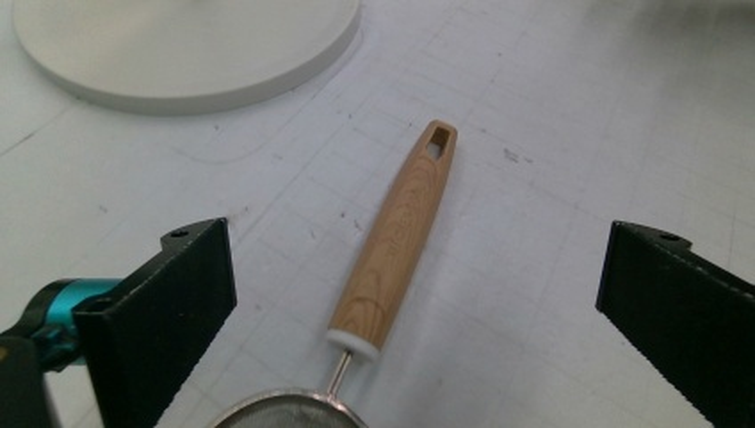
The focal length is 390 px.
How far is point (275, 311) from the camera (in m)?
0.16
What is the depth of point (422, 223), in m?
0.17
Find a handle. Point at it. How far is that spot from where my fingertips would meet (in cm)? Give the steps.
Where the fingertips would meet: pixel (410, 239), depth ≈ 11.4 cm
Handle: pixel (365, 312), depth ≈ 14.0 cm
Ahead = object depth - fingertip depth = 14.0 - 11.4 = 2.6 cm
Right of the fingertips ≈ -1.4 cm
Down from the fingertips ≈ 2.8 cm
Total distance = sqrt(ahead^2 + right^2 + down^2) = sqrt(2.6^2 + (-1.4)^2 + 2.8^2) = 4.1 cm
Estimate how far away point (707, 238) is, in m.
0.19
